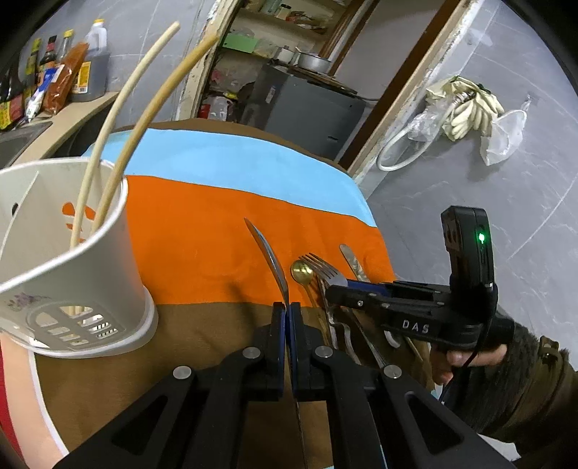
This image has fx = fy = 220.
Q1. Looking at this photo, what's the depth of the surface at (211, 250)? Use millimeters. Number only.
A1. 211

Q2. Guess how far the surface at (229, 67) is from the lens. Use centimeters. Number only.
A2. 125.4

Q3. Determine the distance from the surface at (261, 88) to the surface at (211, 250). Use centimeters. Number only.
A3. 124.1

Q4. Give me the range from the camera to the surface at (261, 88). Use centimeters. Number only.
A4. 102.4

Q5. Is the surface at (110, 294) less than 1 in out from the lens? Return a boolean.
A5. False

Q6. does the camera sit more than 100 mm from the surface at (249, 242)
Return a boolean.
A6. True

